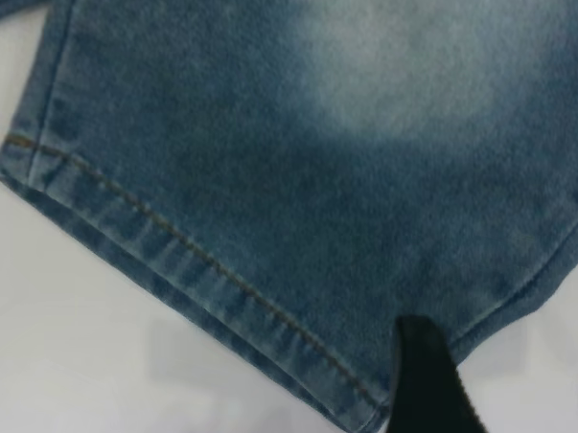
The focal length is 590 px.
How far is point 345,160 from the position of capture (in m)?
0.214

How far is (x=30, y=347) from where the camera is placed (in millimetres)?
227

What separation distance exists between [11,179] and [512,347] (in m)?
0.206

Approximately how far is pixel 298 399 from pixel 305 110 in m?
0.116

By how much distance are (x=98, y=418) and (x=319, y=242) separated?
0.111m

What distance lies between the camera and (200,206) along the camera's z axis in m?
0.221

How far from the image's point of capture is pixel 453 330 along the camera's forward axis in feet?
0.739

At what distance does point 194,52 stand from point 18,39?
0.068 metres

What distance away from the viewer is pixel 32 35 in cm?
21.9

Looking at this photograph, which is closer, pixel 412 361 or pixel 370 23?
pixel 412 361

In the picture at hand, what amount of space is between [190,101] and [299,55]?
1.64 inches

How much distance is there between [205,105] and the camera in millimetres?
210

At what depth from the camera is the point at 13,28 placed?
21.8 centimetres

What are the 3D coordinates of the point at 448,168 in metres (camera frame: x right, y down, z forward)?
(0.058, -0.018, 0.215)

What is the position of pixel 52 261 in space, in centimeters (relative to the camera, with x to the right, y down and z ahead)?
(-9.0, 1.7, 22.5)

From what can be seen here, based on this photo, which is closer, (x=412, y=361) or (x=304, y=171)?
(x=412, y=361)

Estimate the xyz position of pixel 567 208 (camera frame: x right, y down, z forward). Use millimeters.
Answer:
(104, -3, 220)

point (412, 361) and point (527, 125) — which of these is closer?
point (412, 361)

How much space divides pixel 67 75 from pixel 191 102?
1.71 inches

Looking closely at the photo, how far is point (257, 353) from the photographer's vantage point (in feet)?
0.763

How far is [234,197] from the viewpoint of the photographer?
21.9 centimetres
